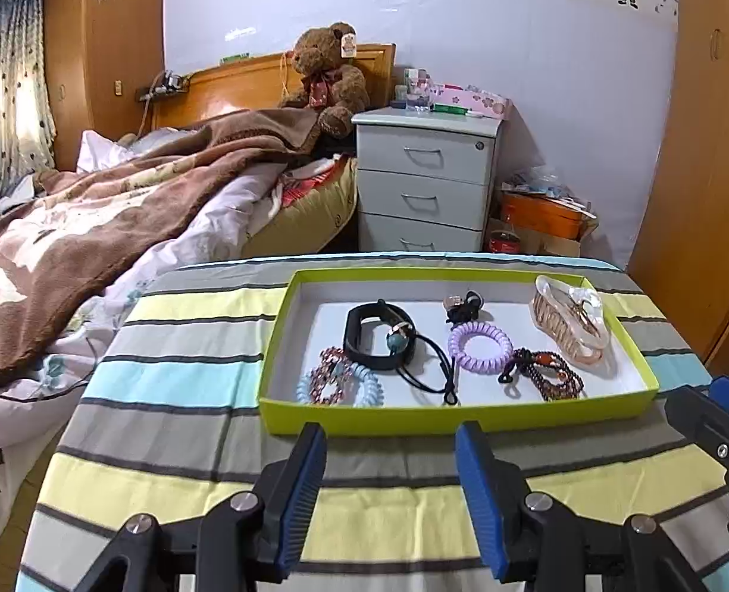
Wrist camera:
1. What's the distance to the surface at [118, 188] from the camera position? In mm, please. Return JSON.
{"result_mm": 1004}
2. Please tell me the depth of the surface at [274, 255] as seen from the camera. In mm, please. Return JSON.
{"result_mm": 858}
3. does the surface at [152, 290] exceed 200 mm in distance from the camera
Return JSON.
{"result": true}
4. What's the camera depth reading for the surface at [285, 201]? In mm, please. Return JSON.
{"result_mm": 904}
